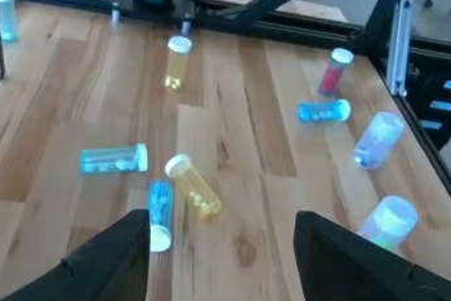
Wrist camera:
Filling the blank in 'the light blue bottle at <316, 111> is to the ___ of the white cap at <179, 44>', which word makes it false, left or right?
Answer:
left
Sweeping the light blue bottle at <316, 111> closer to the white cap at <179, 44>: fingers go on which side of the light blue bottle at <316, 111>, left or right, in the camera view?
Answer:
right
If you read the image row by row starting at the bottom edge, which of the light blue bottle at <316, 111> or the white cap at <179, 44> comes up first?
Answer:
the light blue bottle
